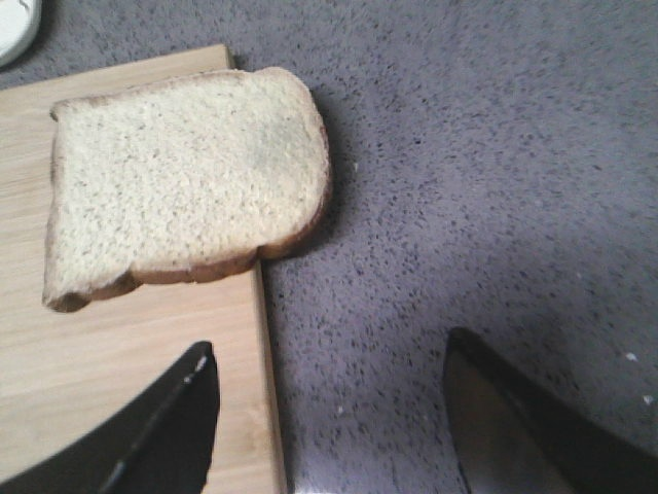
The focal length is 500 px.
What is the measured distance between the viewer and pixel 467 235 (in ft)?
0.826

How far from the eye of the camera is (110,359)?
23.4 cm

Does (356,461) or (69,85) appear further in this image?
(69,85)

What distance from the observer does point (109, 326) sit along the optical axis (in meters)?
0.240

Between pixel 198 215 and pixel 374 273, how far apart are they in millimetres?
89

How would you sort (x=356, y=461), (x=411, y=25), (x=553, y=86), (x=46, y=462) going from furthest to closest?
1. (x=411, y=25)
2. (x=553, y=86)
3. (x=356, y=461)
4. (x=46, y=462)

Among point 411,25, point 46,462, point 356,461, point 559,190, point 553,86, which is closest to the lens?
point 46,462

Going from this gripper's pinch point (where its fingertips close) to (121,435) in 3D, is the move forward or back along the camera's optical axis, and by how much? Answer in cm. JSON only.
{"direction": "back", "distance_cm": 4.0}

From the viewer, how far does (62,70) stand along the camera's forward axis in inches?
12.73

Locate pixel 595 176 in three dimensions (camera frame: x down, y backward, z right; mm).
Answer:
(-29, -254, 134)

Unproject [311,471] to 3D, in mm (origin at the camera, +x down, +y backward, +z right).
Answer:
(103, -223, -6)

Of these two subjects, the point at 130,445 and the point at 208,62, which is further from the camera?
the point at 208,62

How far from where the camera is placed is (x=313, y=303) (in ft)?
0.817

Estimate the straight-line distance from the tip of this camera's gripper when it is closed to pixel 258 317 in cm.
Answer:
12.1

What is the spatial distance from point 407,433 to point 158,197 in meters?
0.157

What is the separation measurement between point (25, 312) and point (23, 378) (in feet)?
0.103

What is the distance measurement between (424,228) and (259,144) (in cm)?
9.2

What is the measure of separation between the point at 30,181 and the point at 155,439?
242 mm

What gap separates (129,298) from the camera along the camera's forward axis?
0.243 meters

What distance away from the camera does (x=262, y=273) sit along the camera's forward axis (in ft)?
0.844

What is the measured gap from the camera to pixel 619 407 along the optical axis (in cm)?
21.7

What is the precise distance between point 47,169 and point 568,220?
27.1 cm

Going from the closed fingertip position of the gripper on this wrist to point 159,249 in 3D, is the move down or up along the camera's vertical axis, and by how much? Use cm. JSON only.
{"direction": "up", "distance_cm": 2.5}

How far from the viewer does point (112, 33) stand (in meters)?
0.331

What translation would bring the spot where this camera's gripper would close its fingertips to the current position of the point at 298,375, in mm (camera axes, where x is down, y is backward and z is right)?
(34, -121, -16)

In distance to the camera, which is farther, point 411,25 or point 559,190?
point 411,25

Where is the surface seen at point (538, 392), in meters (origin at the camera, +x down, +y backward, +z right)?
(0.026, -0.085, 0.035)
